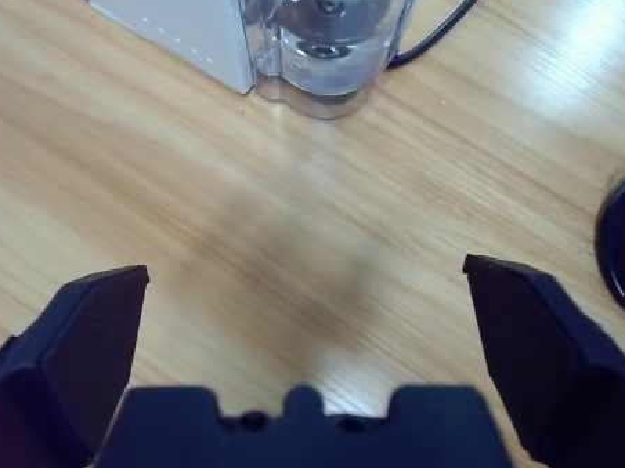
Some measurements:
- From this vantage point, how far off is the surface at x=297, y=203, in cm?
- The depth is 26.0 centimetres.
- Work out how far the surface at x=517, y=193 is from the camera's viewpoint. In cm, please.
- Looks like 26.6 centimetres.
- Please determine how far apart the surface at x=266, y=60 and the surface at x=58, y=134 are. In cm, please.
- That's roughly 14.1 centimetres.
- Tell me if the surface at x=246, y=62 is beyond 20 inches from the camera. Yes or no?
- No
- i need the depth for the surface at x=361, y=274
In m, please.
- It's 0.249 metres away.
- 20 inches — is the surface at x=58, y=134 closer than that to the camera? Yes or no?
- Yes
